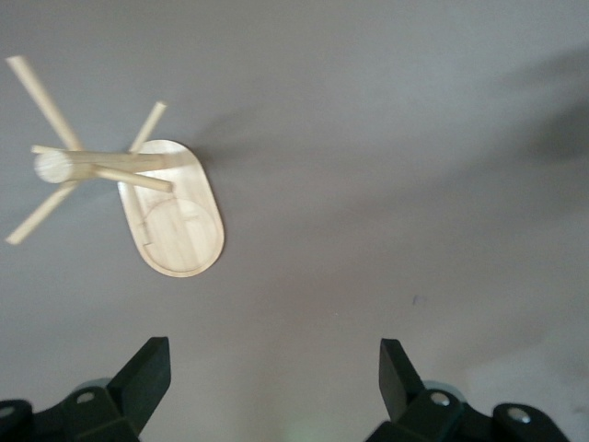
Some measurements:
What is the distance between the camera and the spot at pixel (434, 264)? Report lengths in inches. Approximately 25.0 inches.
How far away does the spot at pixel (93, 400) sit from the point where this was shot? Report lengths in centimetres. Approximately 10.3 centimetres.
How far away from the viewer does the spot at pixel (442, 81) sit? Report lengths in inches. Approximately 22.8 inches.
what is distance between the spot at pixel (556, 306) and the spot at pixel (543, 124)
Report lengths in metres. Approximately 0.346 metres.
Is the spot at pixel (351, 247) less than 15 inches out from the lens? No.
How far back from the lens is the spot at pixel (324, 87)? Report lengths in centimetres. Approximately 55.7 centimetres.
